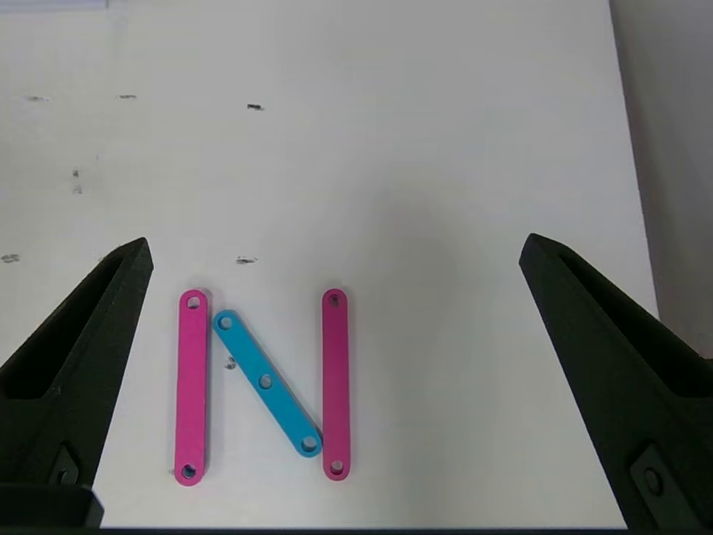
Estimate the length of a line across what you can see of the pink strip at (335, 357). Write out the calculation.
Physical size ≈ 12.8 cm
Edges: (335, 289), (336, 480)
Size in the image = sqrt((336 - 335)^2 + (480 - 289)^2) = 191 px
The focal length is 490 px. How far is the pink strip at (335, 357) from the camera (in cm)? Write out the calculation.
Depth = focal length * physical size / size in the image = 490 * 12.8 / 191 = 32.8 cm
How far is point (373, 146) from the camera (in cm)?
37.6
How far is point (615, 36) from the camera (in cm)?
43.3
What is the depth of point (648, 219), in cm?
48.2
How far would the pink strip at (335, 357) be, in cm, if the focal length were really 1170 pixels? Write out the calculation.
Depth = focal length * physical size / size in the image = 1170 * 12.8 / 191 = 78.4 cm
